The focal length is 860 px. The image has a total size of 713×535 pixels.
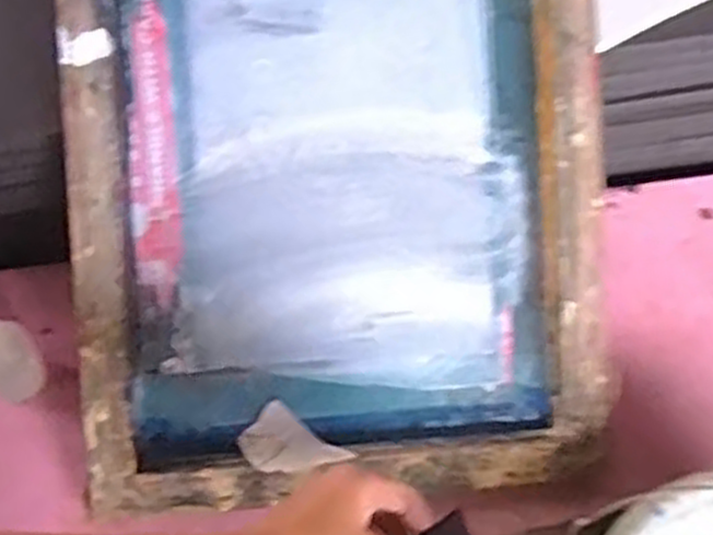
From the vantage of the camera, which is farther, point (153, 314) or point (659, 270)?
point (659, 270)

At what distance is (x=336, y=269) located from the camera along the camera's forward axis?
0.616 meters

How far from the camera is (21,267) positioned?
679mm

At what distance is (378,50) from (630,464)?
0.353 meters

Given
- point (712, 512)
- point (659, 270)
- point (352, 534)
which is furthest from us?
point (659, 270)

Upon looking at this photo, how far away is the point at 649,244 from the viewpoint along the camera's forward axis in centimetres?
75.2

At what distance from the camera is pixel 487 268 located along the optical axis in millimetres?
630

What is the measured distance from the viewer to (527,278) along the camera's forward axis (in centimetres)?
63.2

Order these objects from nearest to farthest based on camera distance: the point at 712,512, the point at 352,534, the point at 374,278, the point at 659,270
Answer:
1. the point at 352,534
2. the point at 712,512
3. the point at 374,278
4. the point at 659,270

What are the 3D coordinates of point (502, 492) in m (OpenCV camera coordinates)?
(0.106, 0.163, 0.632)

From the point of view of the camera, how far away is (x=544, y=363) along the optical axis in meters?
0.629

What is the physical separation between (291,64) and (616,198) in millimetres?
336

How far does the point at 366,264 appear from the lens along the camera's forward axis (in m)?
0.620

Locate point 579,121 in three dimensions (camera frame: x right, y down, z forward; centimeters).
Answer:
(15.4, -10.1, 60.1)

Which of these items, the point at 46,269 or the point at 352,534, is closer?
the point at 352,534

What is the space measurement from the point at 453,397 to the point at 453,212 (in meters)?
0.135

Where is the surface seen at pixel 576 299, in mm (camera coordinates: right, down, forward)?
(153, 22, 605)

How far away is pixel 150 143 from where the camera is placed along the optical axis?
1.936ft

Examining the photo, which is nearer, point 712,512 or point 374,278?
point 712,512

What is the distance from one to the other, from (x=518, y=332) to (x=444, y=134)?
0.504ft

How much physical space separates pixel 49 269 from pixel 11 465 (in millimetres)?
154

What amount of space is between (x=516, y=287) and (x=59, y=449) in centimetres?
35.9

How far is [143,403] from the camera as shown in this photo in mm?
605
